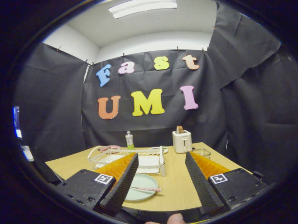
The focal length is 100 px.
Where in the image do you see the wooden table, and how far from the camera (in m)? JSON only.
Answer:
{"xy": [175, 183], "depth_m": 0.268}

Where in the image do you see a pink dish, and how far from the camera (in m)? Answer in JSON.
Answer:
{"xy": [111, 147], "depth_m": 0.874}

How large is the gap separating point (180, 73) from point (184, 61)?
22.9 centimetres

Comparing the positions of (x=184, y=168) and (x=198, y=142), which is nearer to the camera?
(x=184, y=168)

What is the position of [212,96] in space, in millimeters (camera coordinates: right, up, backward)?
(687, 207, -937)

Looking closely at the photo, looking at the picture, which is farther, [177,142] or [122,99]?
[122,99]

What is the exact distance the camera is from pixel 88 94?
1151mm

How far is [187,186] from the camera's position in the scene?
22.9 cm

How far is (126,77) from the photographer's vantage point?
1.124m

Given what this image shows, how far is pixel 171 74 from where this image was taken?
107.2 centimetres

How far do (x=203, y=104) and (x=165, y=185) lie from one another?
3.196 ft

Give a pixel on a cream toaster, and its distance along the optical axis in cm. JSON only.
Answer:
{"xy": [181, 141], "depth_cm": 64.2}

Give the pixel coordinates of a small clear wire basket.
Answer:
(201, 152)

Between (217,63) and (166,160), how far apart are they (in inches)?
50.50

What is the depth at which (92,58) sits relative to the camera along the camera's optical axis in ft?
4.290

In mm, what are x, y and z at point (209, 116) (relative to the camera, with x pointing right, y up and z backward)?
(650, -57, -931)

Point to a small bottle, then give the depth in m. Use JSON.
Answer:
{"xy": [130, 140], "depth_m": 0.773}

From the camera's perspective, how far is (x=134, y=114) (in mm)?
1045

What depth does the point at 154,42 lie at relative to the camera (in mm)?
1232

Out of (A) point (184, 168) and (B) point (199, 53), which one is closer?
(A) point (184, 168)

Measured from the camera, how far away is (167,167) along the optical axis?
1.438 ft

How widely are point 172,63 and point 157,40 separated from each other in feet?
2.320

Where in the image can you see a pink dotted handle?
(148, 189)
